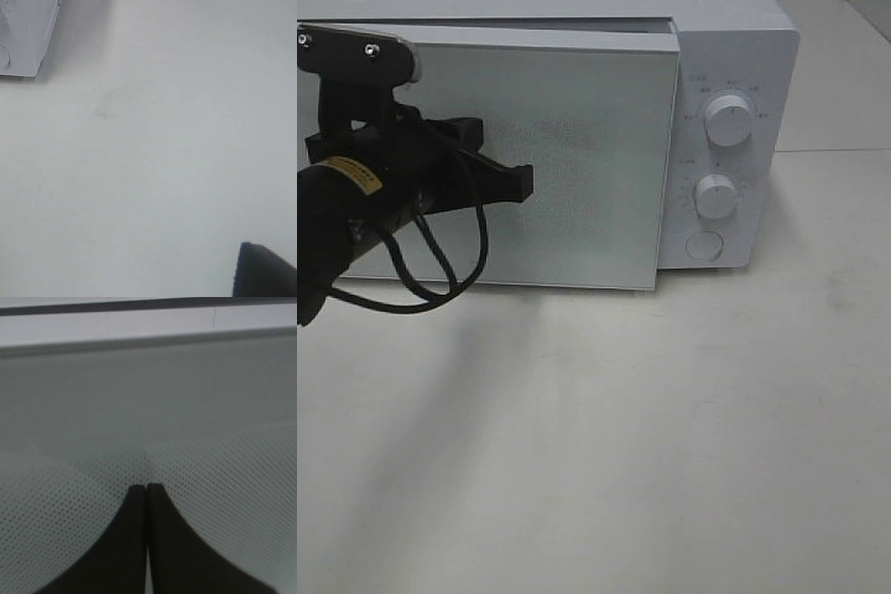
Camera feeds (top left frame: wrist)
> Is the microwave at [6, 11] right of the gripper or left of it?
Left.
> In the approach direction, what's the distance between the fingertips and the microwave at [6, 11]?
Approximately 37.7 centimeters.
